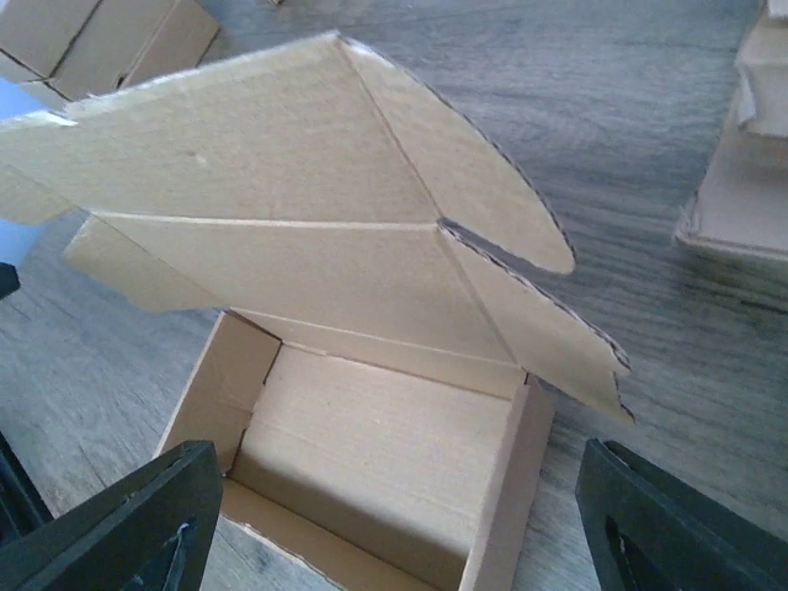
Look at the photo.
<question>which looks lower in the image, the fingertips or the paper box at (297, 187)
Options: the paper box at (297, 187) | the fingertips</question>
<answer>the fingertips</answer>
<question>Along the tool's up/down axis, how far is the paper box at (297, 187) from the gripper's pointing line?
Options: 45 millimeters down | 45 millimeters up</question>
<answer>45 millimeters up</answer>
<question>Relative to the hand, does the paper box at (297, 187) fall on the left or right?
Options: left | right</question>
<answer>left</answer>
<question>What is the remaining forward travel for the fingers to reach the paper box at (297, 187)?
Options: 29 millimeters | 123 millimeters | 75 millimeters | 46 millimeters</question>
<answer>46 millimeters</answer>
